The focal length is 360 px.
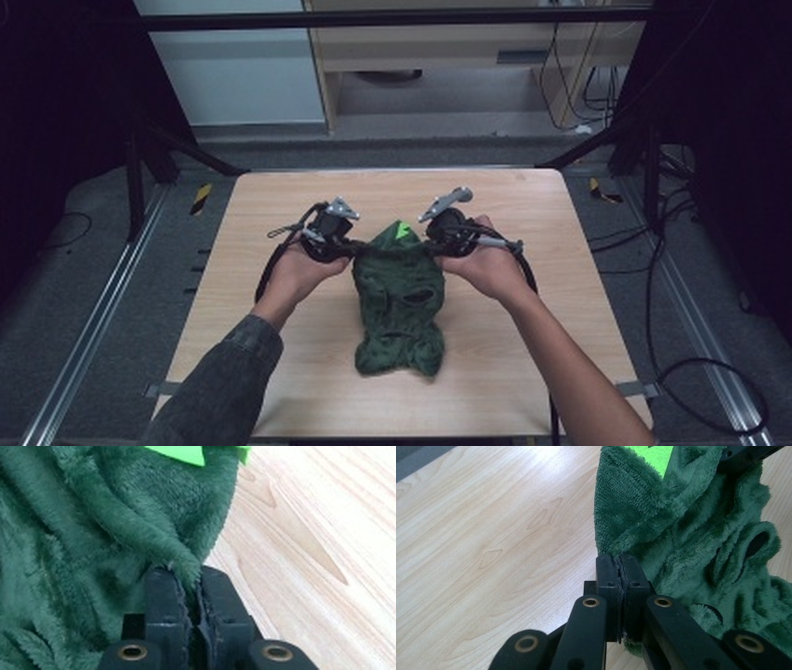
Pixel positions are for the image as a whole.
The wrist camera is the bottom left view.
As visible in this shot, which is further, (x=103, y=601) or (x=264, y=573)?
(x=264, y=573)

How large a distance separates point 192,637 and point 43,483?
0.080 m

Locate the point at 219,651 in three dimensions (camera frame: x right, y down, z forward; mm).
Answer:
(4, 19, 76)

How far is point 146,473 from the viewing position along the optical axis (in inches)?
3.63

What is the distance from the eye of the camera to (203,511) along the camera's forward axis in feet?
0.328

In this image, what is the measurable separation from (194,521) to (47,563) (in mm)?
58

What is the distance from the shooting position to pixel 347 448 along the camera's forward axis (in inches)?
11.97

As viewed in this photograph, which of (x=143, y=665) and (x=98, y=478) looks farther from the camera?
(x=98, y=478)

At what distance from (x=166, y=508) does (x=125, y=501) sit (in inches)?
0.44

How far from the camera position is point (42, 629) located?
0.126 metres

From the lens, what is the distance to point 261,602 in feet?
0.777

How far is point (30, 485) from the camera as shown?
12.5 cm

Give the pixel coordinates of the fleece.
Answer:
(52, 539)

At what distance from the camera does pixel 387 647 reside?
24.2cm

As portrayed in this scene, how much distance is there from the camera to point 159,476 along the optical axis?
0.093m

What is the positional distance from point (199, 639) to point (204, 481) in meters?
0.041

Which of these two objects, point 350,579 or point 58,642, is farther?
point 350,579

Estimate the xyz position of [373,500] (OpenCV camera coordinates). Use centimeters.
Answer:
(13.0, -4.3, 28.8)
